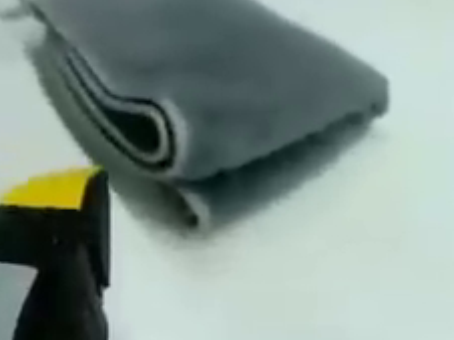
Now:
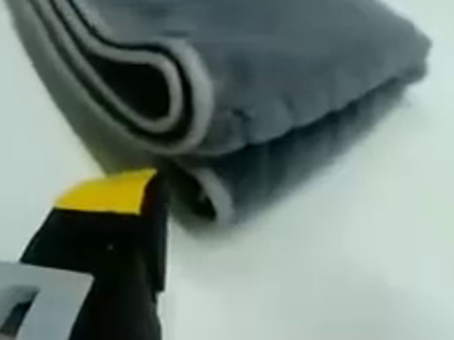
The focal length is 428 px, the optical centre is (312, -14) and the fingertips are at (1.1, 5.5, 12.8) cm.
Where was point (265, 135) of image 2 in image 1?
[234, 164]
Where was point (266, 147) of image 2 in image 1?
[236, 173]
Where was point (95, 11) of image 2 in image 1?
[103, 70]
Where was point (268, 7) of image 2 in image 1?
[242, 61]
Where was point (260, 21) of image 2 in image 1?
[235, 73]
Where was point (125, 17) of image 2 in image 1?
[126, 75]
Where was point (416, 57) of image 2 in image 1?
[377, 94]
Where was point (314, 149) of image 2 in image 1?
[282, 172]
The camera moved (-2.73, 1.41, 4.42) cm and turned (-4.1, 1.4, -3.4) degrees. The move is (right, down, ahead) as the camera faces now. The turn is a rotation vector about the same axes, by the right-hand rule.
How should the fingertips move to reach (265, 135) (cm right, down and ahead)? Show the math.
In image 1: (234, 164)
Lens distortion: too large to triangulate
Estimated depth ≈ 12.6 cm
Right of the camera ≈ -1.5 cm
Down from the camera ≈ 4.6 cm
From the fingertips = (right, down, depth) - fingertips = (-1.5, 4.6, 12.6) - (1.1, 5.5, 12.8) = (-2.6, -0.9, -0.2) cm
Is that point where the fingertips would close? maybe
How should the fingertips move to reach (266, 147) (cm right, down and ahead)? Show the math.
In image 1: (236, 173)
Lens distortion: too large to triangulate
Estimated depth ≈ 14.0 cm
Right of the camera ≈ -1.6 cm
Down from the camera ≈ 5.6 cm
From the fingertips = (right, down, depth) - fingertips = (-1.6, 5.6, 14.0) - (1.1, 5.5, 12.8) = (-2.7, 0.1, 1.2) cm
Is that point where the fingertips would close? maybe
